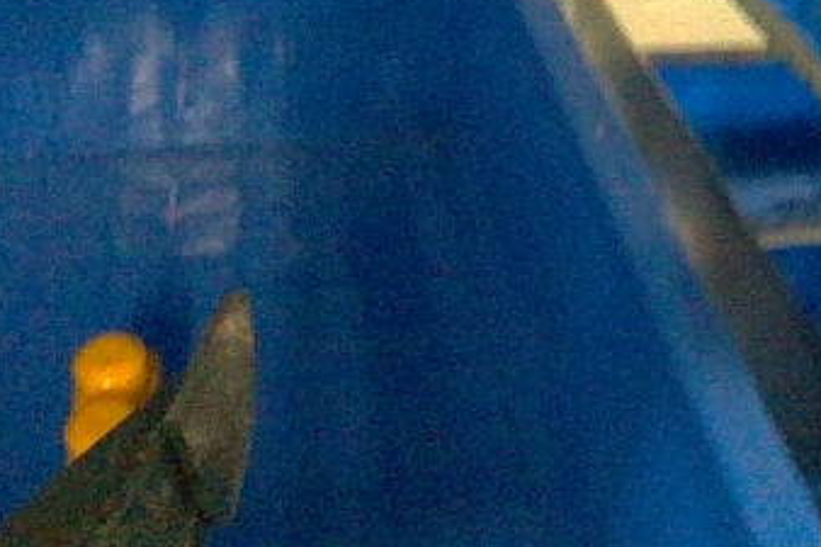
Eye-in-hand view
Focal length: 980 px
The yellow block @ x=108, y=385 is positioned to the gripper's left.
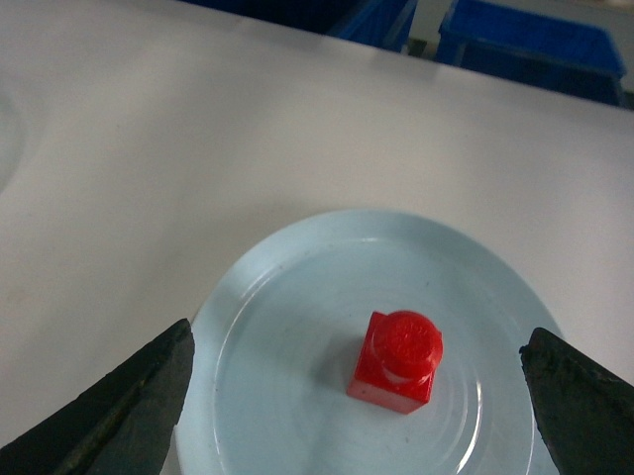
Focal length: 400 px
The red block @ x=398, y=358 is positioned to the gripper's right.
